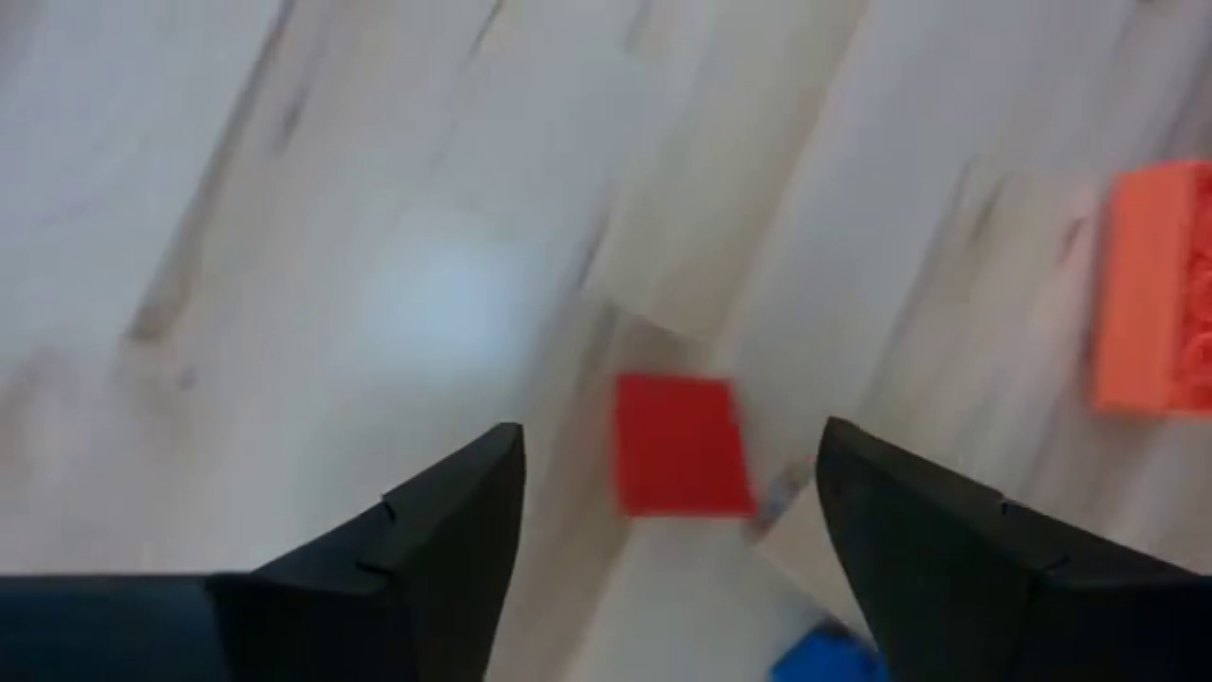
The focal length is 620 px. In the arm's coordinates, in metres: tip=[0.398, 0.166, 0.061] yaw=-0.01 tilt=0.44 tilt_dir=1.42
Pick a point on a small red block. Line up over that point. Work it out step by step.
Small red block: pixel (677, 446)
Spot straight below the gripper: (642, 439)
Error right in the image ≈ 0.009 m
Error up in the image ≈ -0.002 m
Image right, in the arm's axes = (cos(yaw), sin(yaw)) = (cos(-0.01), sin(-0.01)) = (1.000, -0.010)
Image up, in the arm's axes = (-sin(yaw), cos(yaw)) = (0.010, 1.000)
Move = error right * image right + error up * image up = 0.009 * (1.000, -0.010) + (-0.002) * (0.010, 1.000) = (0.009, -0.002) m
New position = tip + move = (0.398, 0.166) + (0.009, -0.002) = (0.407, 0.164) m
Length of the move = sqrt(0.009^2 + (-0.002)^2) = 0.009 m
Lined up before moving (within 0.02 m)? 0.009 < 0.02, so yes
